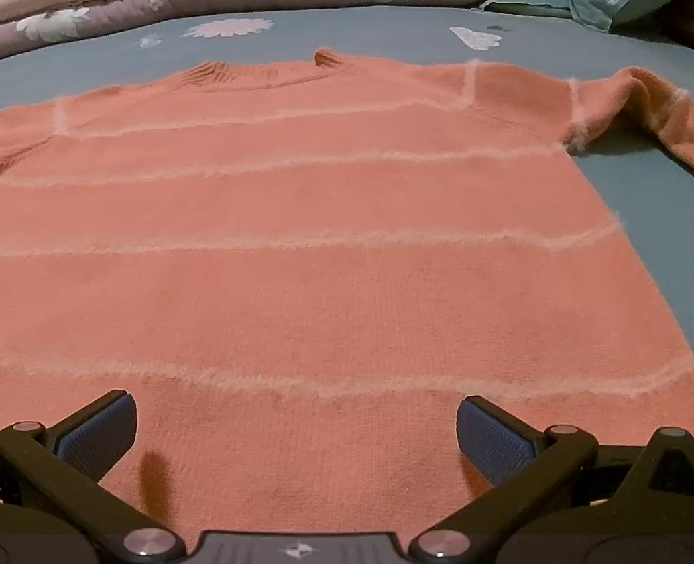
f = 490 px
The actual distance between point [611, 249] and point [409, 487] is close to 6.5 inches.
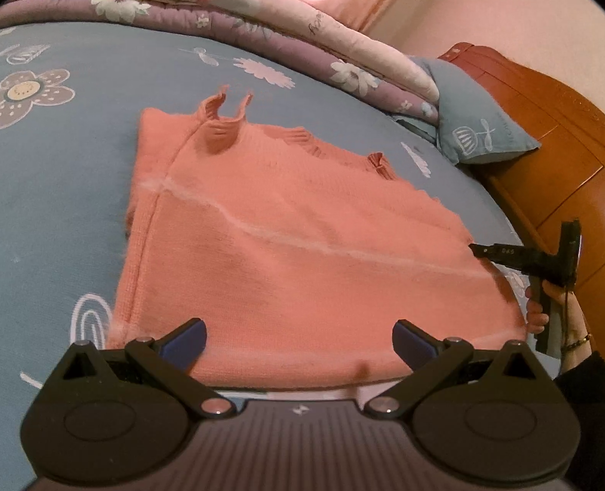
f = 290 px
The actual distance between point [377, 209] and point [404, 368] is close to 6.7 inches.
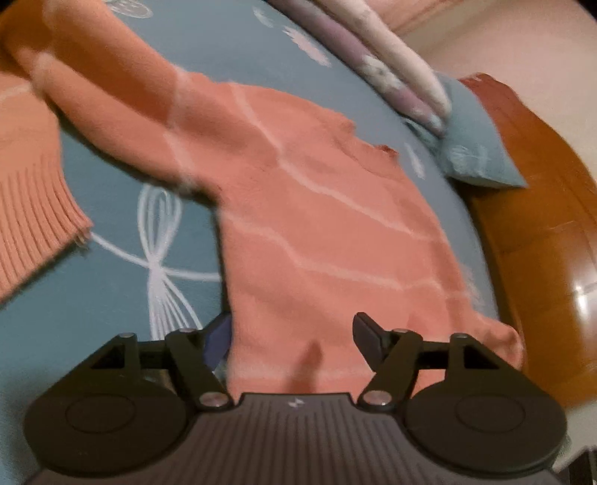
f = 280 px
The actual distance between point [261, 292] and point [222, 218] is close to 2.0 inches.
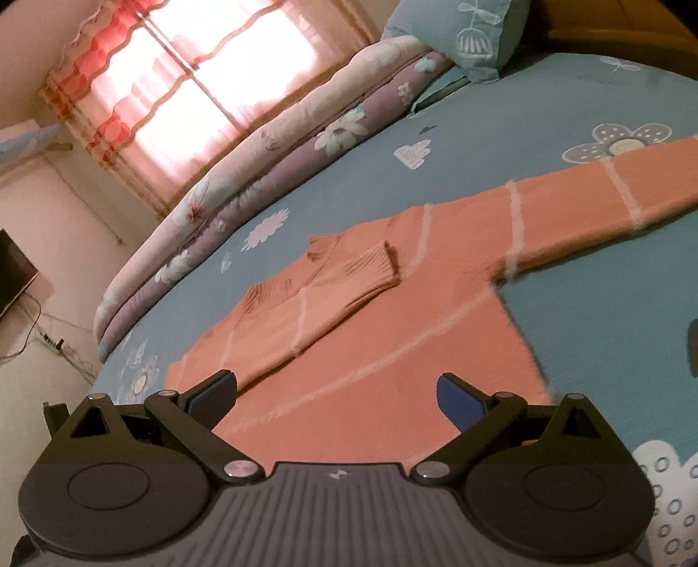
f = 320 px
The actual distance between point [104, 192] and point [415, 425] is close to 118.7 inches.
